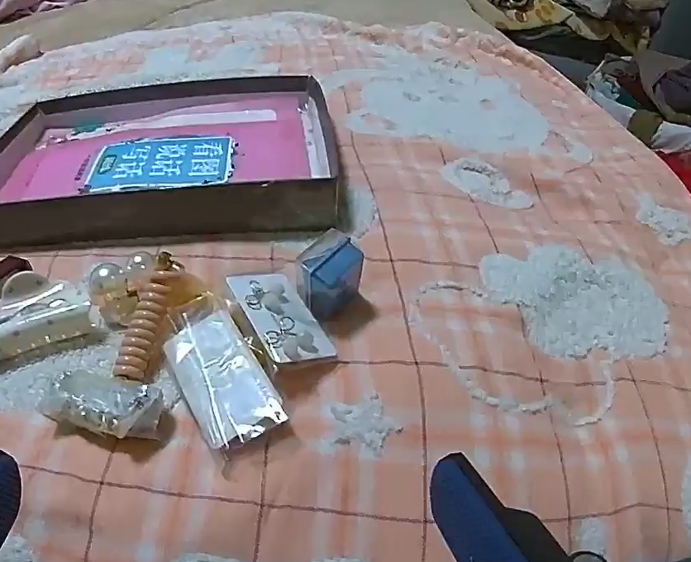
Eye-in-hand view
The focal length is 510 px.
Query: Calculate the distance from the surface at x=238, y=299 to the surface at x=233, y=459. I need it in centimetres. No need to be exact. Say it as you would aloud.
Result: eight centimetres
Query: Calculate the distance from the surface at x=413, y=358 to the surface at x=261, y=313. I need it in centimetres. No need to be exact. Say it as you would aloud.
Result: eight centimetres
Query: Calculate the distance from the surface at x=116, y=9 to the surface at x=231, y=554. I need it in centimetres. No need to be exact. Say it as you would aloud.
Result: one hundred thirty-two centimetres
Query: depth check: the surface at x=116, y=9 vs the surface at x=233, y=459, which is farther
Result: the surface at x=116, y=9
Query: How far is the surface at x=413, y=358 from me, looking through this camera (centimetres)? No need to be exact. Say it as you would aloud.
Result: twenty-seven centimetres
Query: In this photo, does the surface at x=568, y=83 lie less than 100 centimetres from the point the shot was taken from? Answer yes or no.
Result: yes
